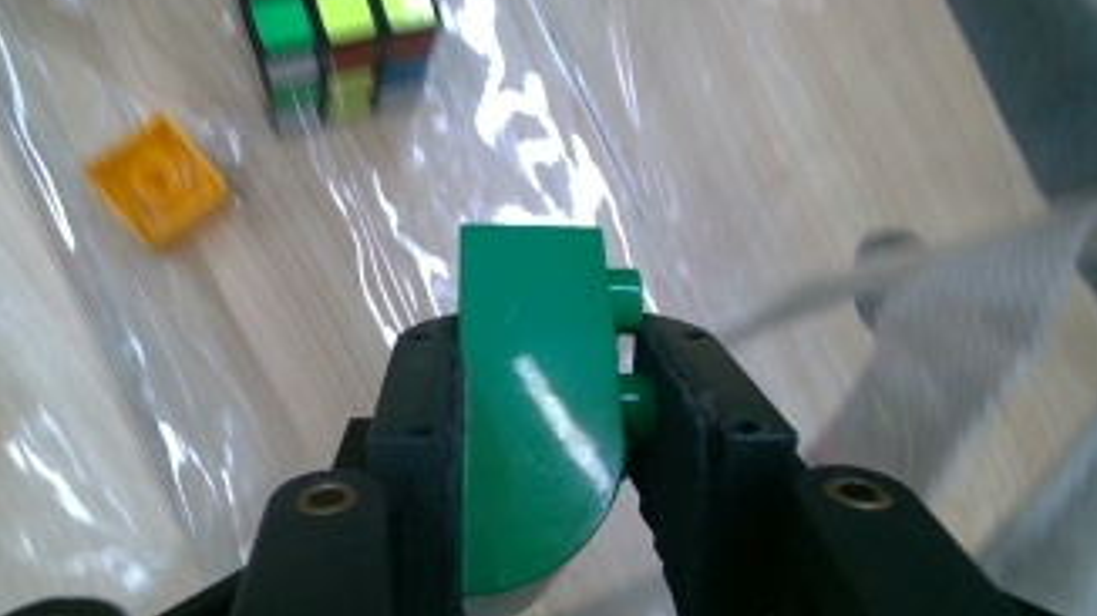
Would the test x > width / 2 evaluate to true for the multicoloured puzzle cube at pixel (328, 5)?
no

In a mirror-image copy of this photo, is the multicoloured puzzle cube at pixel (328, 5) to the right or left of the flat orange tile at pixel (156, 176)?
left

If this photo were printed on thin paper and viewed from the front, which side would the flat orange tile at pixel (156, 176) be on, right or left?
left

